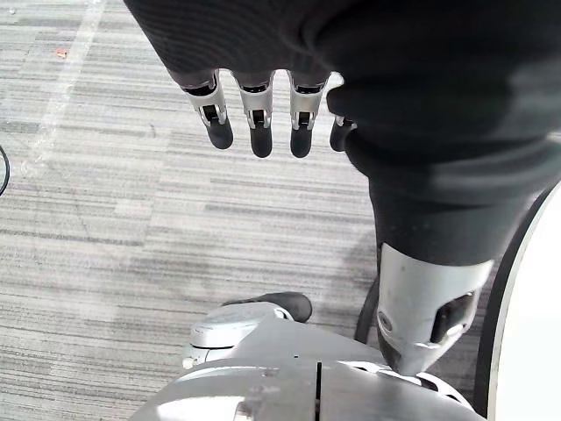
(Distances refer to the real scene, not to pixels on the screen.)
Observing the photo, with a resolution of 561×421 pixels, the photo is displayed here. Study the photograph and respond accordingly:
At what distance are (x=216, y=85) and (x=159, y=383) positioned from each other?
568 mm

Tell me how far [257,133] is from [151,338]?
51.5 cm

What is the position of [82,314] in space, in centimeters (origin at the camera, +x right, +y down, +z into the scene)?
(-41.3, 19.2, 53.1)

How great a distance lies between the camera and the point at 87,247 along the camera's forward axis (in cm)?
56.6

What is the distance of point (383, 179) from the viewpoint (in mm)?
66

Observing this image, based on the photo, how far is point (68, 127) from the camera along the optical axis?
0.647m

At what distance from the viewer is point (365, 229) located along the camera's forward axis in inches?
23.41

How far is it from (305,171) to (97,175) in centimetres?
48.2

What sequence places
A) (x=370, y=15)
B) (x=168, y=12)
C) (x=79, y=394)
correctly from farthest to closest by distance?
(x=79, y=394) > (x=168, y=12) > (x=370, y=15)

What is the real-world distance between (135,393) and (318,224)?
0.484m

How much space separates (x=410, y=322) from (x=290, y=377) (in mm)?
110

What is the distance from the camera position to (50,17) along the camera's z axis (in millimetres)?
751

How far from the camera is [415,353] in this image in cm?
9.4

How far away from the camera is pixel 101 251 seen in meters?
0.565

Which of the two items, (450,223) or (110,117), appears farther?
(110,117)

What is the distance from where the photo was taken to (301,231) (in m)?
0.588

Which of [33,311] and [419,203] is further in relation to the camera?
[33,311]

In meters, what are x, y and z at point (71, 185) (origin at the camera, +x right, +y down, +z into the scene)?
(-0.496, -0.075, 0.604)

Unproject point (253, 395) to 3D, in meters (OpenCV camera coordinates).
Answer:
(-0.020, 0.099, 0.148)

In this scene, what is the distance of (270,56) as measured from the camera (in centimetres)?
8.2

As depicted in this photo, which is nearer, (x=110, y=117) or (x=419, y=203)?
(x=419, y=203)

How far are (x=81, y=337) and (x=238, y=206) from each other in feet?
1.320

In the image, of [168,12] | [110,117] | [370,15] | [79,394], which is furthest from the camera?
[110,117]
